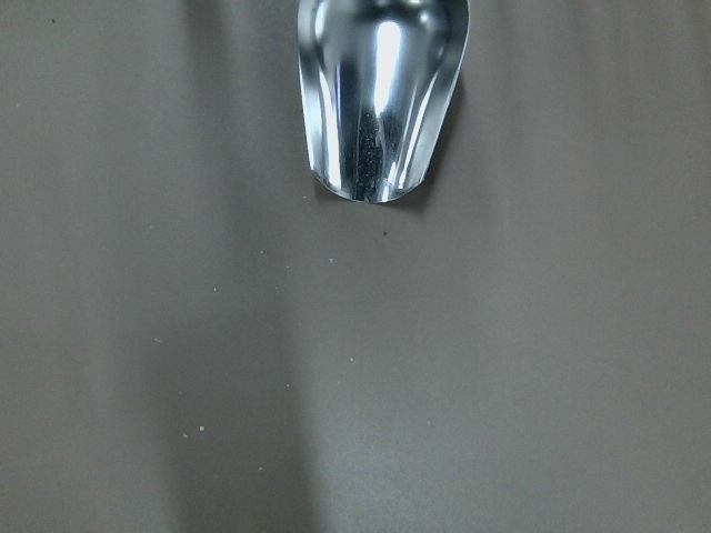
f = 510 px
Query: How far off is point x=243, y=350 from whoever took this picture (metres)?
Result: 0.321 m.
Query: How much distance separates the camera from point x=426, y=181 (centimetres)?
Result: 32.2 cm.
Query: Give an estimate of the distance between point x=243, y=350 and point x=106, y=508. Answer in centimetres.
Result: 13.1 cm.
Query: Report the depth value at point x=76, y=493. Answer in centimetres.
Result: 32.0 cm.
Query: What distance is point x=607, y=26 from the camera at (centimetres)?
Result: 32.3 cm.
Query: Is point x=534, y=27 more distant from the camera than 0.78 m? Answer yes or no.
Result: No.
